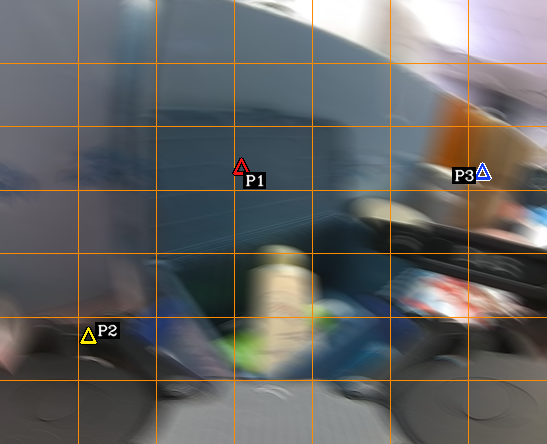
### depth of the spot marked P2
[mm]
About 82 mm

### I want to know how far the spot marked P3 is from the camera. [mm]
About 563 mm

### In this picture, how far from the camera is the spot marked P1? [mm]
About 226 mm

